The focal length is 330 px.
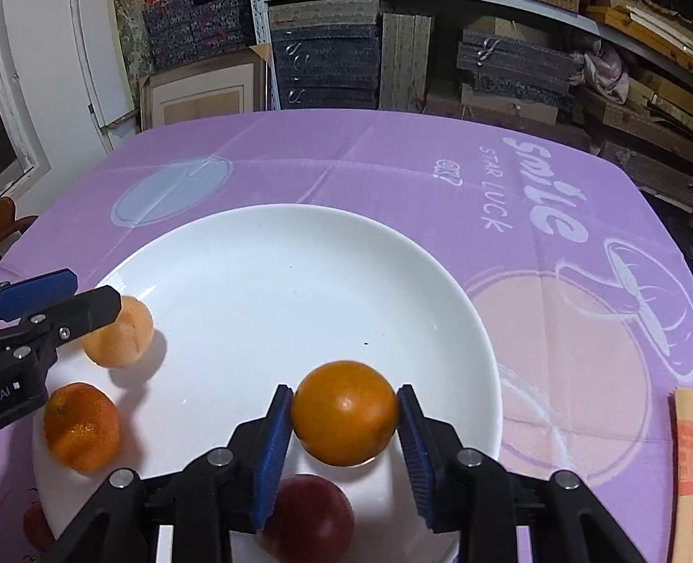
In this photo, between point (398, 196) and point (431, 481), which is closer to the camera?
point (431, 481)

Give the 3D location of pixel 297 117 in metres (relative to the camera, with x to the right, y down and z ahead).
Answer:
(-0.076, -0.262, 0.481)

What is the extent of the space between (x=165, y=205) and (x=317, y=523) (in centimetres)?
34.5

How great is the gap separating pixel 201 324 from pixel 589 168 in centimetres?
52.2

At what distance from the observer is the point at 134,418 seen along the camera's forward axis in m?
0.152

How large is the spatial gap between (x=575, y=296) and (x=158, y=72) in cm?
164.0

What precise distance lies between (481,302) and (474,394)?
8.9 centimetres

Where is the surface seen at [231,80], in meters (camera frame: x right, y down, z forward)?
(-0.421, -0.762, 1.026)

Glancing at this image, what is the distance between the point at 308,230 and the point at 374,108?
1092 millimetres

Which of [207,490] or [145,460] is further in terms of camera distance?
[145,460]

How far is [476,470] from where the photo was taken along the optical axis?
0.220ft

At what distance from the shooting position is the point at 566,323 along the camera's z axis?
0.193 metres

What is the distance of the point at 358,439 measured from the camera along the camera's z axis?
0.112 meters

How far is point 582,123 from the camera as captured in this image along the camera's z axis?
2.956ft

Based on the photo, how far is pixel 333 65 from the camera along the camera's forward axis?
3.359ft

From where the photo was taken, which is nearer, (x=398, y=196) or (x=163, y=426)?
(x=163, y=426)

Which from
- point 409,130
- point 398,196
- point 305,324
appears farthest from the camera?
point 409,130

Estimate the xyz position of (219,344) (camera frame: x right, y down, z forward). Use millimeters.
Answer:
(-76, 37, 187)

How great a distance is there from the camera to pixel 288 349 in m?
0.184

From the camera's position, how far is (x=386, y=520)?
114 mm

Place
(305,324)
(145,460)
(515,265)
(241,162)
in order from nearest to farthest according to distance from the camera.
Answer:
(145,460)
(305,324)
(515,265)
(241,162)

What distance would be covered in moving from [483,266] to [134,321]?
23.1 centimetres

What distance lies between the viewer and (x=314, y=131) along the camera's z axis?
0.428 metres
